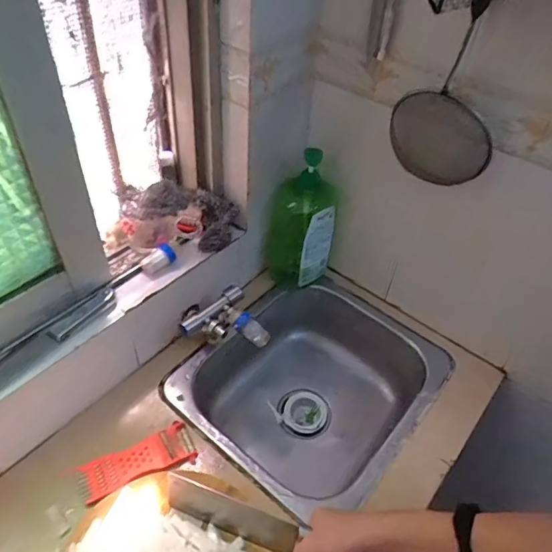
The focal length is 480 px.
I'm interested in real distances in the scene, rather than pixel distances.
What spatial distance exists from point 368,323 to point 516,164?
1.337 feet

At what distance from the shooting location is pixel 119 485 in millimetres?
686

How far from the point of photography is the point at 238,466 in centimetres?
73.2

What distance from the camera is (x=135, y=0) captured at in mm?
691

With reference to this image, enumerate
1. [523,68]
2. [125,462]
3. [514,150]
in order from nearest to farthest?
[523,68]
[514,150]
[125,462]

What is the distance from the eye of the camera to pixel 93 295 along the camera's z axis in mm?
726

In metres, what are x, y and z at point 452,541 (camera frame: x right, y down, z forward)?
(0.179, 0.269, 0.487)

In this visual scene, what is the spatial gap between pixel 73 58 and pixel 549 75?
0.641m

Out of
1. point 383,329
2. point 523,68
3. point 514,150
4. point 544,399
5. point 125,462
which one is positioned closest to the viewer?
point 523,68

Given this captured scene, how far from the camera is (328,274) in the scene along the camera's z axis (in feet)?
3.364

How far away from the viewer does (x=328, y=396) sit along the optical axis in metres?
0.974

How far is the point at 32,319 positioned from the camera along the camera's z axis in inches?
26.30

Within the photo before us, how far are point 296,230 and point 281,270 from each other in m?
0.093

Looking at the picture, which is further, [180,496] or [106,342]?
[106,342]

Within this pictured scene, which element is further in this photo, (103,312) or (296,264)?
(296,264)

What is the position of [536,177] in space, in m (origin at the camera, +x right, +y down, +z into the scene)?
(0.380, -0.144, 0.702)

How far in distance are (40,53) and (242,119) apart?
0.307 meters

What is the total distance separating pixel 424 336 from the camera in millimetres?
923

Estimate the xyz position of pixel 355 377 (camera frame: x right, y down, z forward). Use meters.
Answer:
(0.163, 0.208, 0.980)

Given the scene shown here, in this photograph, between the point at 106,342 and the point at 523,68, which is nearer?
the point at 523,68

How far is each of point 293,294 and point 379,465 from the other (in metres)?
0.360

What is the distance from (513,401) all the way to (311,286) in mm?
406

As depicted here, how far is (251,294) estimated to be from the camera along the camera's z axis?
966mm
